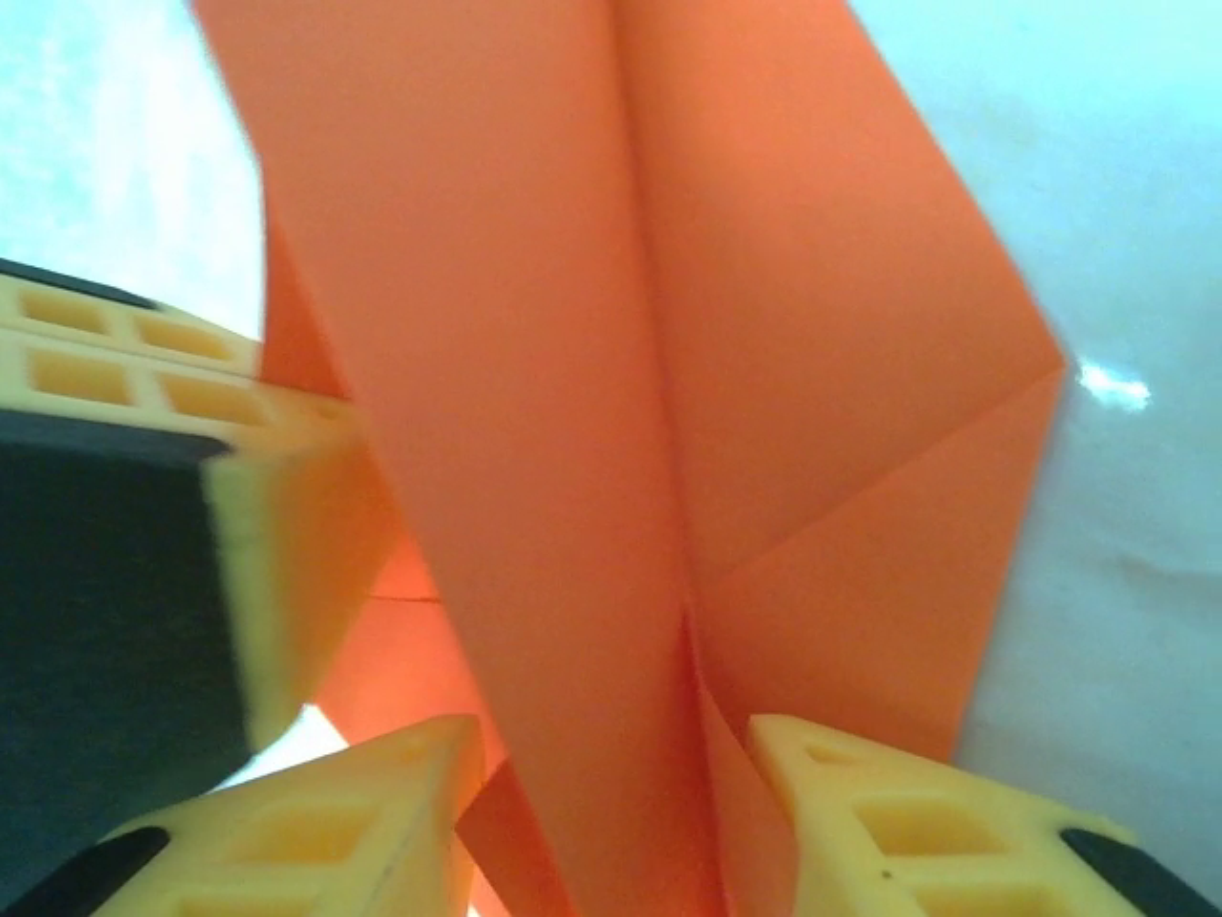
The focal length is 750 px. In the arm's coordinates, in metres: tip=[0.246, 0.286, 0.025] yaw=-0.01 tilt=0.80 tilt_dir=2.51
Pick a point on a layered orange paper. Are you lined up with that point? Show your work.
Layered orange paper: pixel (697, 362)
Going straight down, the gripper lands at: (616, 750)
Gap right in the image: about 0.005 m
Gap up in the image: about 0.049 m
Image right, in the arm's axes = (cos(yaw), sin(yaw)) = (cos(-0.01), sin(-0.01)) = (1.000, -0.010)
Image up, in the arm's axes = (-sin(yaw), cos(yaw)) = (0.010, 1.000)
Move = gap right * image right + gap up * image up = 0.005 * (1.000, -0.010) + 0.049 * (0.010, 1.000) = (0.005, 0.049) m
Target = tip + move = (0.246, 0.286) + (0.005, 0.049) = (0.251, 0.335) m
Length of the move = sqrt(0.005^2 + 0.049^2) = 0.049 m
Lined up (within 0.02 m)? 0.049 >= 0.02, so no
